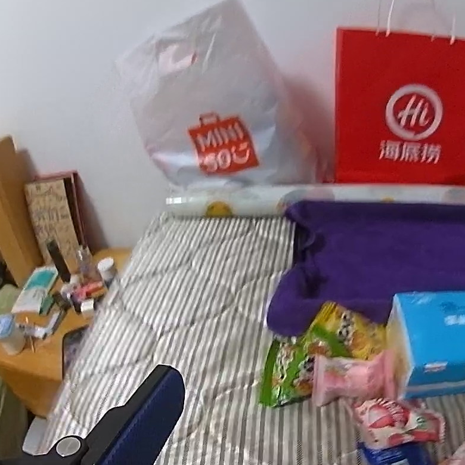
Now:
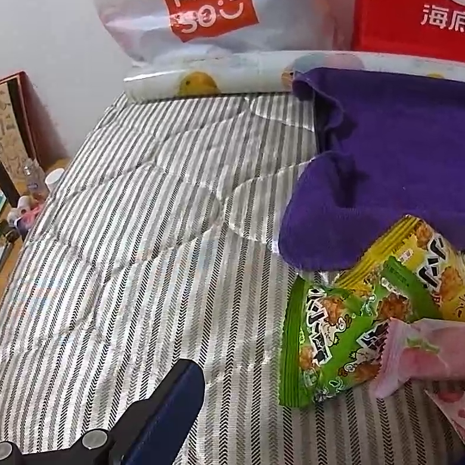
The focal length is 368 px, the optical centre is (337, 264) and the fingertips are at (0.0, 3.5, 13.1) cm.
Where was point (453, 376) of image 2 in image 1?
[355, 391]
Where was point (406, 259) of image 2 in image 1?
[330, 326]
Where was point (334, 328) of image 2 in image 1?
[288, 360]
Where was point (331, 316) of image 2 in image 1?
[287, 354]
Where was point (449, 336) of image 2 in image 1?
[352, 367]
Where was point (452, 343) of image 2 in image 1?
[353, 371]
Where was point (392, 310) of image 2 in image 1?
[316, 350]
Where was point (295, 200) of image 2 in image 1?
[276, 295]
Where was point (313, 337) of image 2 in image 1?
[279, 367]
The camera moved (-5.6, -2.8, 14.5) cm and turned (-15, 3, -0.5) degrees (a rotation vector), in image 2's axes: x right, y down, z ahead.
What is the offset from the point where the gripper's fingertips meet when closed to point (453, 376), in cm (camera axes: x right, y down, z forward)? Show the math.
Match in image 1: (355, 391)
Lens distortion: large, but it has little effect on this depth
With the camera's turn undone = (355, 391) rotated by (15, -3, 0.5) degrees = (335, 290)
Parallax in x = 335 − 453 = -118 px
Pixels from centre = 335 − 337 = -2 px
Depth = (focal length × move right − pixels from centre × move ahead) / parallax = (368 × (-5.6) − (-2) × 14.5) / (-118) = (-2060.8 − (-29)) / (-118) = -2031.8 / (-118) = 17.2 cm
Right of the camera ≈ 5.8 cm
Down from the camera ≈ 5.6 cm
Offset = (right, down, depth) − fingertips = (5.8, 5.6, 17.2) − (0.0, 3.5, 13.1) = (5.8, 2.1, 4.1) cm
If I closed now, would that point be between the fingertips? no
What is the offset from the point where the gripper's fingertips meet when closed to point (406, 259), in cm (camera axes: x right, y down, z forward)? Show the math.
Match in image 1: (330, 326)
Lens distortion: small
With the camera's turn undone = (330, 326) rotated by (15, -3, 0.5) degrees = (311, 229)
Parallax in x = 311 − 406 = -95 px
Pixels from centre = 311 − 337 = -26 px
Depth = (focal length × move right − pixels from centre × move ahead) / parallax = (368 × (-5.6) − (-26) × 14.5) / (-95) = (-2060.8 − (-377)) / (-95) = -1683.8 / (-95) = 17.7 cm
Right of the camera = (x − centre x) × depth / focal length = (406 − 337) × 17.7 / 368 = 3.3 cm
Down from the camera = (y − centre y) × depth / focal length = (259 − 264) × 17.7 / 368 = -0.2 cm
Offset = (right, down, depth) − fingertips = (3.3, -0.2, 17.7) − (0.0, 3.5, 13.1) = (3.3, -3.7, 4.6) cm
If I closed now, would that point be between the fingertips? no
